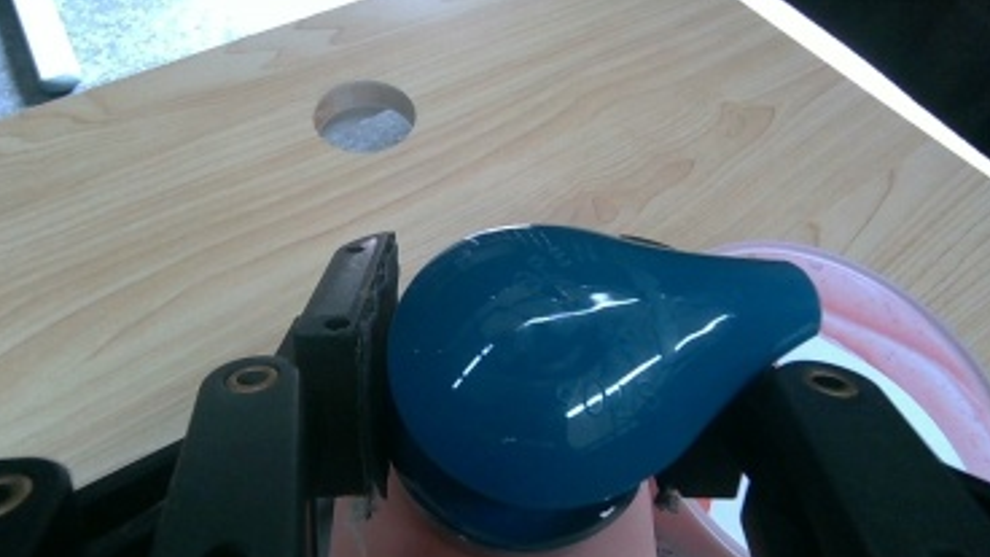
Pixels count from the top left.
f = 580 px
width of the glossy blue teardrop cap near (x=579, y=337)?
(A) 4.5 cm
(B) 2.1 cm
(A) 4.5 cm
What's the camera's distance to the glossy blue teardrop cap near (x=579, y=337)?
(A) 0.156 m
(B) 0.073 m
(B) 0.073 m
